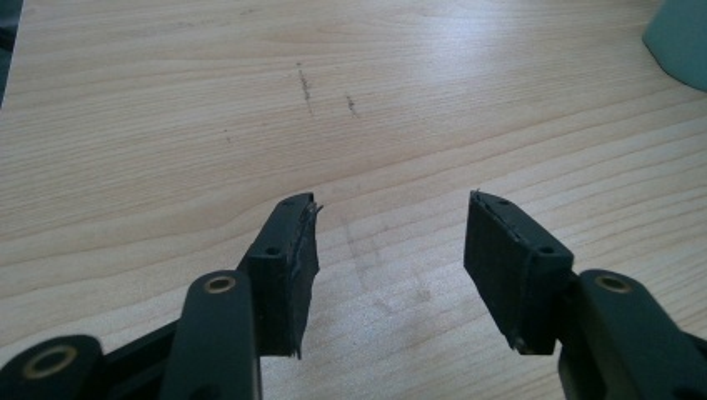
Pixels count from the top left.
**Question:** From where this photo was taken, how far away is the teal cup located at (679, 40), in cm?
**Answer:** 19.6

**Question:** Can you tell me which is farther away, the spot at pixel (491, 189) or the spot at pixel (142, 322)?
**Answer:** spot at pixel (491, 189)

**Question:** Camera-wise, the spot at pixel (42, 294) or the spot at pixel (100, 67), which is closer?
**Answer:** spot at pixel (42, 294)

**Question:** Find the distance between the spot at pixel (125, 147) and the camera. I need it in cm.
**Answer:** 17.0

**Question:** What's the distance to the spot at pixel (55, 107) from the camera position, in cm?
**Answer:** 18.1

**Question:** Could you estimate how far the spot at pixel (294, 155) is from the camera, in cm?
**Answer:** 17.0

**Question:** What is the true 3D distance from the teal cup located at (679, 40) to the spot at pixel (55, 107), in cm?
**Answer:** 33.0

